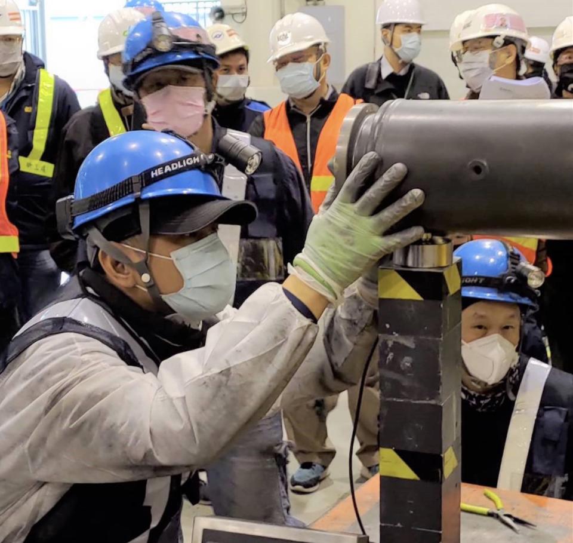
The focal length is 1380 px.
### What's the depth of the white hard hat located at (495, 24) in this frame? Roughly is fine.
4.3 m.

### What's the depth of the green rubber glove located at (355, 230) in this frame? Roughly is fine.
1.9 m.

### What's the depth of the blue hard hat located at (152, 180) in this frame? Roughly is fine.
2.1 m.

